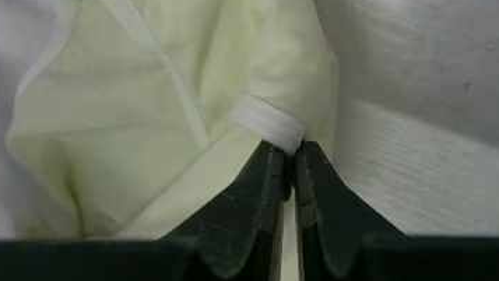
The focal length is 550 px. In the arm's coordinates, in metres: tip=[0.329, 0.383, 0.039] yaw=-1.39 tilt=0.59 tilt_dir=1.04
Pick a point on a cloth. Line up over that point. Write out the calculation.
Cloth: pixel (187, 53)
Spot straight below the gripper: (295, 125)
Gap right in the picture: about -0.040 m
Gap up in the picture: about 0.010 m
Picture right, in the arm's axes = (cos(yaw), sin(yaw)) = (cos(-1.39), sin(-1.39)) = (0.180, -0.984)
Picture up, in the arm's axes = (-sin(yaw), cos(yaw)) = (0.984, 0.180)
Move = gap right * picture right + gap up * picture up = -0.040 * (0.180, -0.984) + 0.010 * (0.984, 0.180) = (0.003, 0.041) m
Target = tip + move = (0.329, 0.383) + (0.003, 0.041) = (0.332, 0.424) m
Length of the move = sqrt(0.003^2 + 0.041^2) = 0.041 m
Lined up before the move (within 0.02 m)? 0.041 >= 0.02, so no
